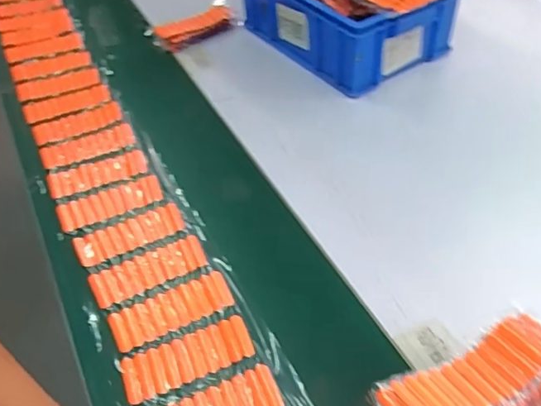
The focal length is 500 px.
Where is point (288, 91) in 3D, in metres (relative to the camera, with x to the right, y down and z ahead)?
(0.041, -0.220, 1.047)

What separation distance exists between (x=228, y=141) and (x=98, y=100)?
1.012 feet

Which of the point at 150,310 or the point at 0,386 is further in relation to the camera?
the point at 150,310

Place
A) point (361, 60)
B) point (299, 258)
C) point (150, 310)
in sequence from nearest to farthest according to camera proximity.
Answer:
point (150, 310) → point (299, 258) → point (361, 60)

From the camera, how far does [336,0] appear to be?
3.366ft

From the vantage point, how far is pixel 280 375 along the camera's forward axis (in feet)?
1.922

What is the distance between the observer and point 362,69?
38.76 inches

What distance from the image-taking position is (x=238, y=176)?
0.833 metres

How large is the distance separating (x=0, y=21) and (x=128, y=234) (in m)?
0.827

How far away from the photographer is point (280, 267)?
2.603ft

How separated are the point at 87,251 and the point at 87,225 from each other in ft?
0.154

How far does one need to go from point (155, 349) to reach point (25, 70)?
0.774 m

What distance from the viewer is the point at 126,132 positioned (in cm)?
94.4

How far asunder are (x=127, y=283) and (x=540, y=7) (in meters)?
1.124

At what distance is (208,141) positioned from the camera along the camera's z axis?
0.912 metres

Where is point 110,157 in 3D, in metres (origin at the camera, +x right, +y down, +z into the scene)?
(-0.271, -0.072, 0.904)

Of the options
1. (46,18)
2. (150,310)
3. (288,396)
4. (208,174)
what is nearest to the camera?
(288,396)

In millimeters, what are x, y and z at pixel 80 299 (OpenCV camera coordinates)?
(-255, 135, 694)

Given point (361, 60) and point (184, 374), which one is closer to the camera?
point (184, 374)

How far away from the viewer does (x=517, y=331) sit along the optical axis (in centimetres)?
47.3

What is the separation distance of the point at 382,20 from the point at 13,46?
82.4cm

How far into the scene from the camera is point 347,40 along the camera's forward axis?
0.931m

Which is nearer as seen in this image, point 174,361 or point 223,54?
point 174,361
